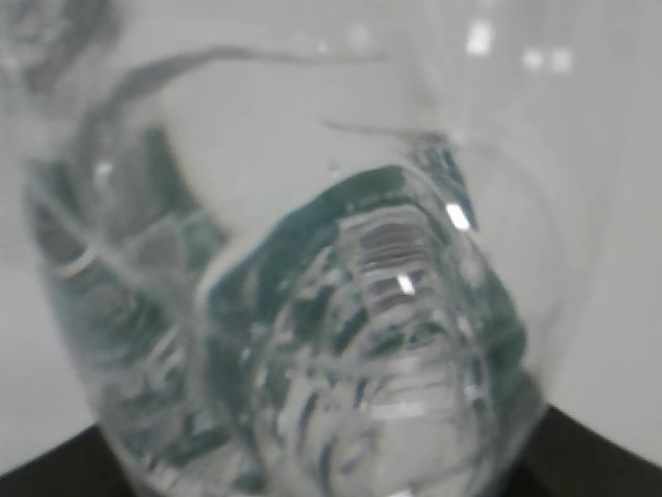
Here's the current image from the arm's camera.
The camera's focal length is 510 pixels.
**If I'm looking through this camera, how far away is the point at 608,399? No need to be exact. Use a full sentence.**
Along the camera's viewing axis, the point at 608,399 is 0.35 m out.

